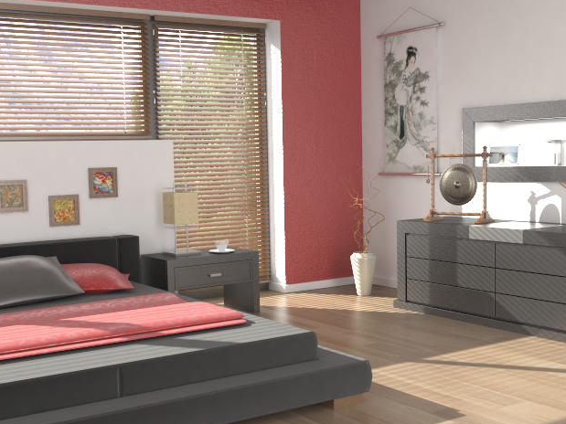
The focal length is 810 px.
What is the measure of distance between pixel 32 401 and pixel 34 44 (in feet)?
10.4

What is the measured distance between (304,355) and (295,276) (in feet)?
9.63

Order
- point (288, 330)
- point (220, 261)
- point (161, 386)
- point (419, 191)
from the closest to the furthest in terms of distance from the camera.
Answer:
point (161, 386) < point (288, 330) < point (220, 261) < point (419, 191)

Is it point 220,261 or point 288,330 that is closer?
point 288,330

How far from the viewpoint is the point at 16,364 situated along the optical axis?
3002 millimetres

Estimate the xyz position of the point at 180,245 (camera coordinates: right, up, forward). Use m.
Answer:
(-0.76, -0.25, 6.01)

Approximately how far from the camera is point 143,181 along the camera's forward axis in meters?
5.50

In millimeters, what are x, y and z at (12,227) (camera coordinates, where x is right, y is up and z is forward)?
(-1696, -94, 5000)

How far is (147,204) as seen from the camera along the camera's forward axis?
5.53 metres

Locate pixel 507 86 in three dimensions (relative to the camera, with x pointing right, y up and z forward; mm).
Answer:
(1489, 837, 5507)

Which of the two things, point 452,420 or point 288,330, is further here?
point 288,330

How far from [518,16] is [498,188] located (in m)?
1.14

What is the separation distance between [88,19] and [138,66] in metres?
0.49

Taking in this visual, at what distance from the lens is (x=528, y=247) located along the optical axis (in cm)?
474

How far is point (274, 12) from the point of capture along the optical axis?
6.18m

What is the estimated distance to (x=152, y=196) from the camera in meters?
5.55

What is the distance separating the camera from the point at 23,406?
2773 millimetres

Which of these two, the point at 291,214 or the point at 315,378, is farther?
the point at 291,214

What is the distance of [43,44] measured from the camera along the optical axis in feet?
17.5

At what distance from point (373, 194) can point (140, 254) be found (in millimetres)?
2104

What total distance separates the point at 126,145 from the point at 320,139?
1.72 metres

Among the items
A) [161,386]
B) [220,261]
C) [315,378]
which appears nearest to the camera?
[161,386]

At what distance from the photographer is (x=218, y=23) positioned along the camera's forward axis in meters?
6.08
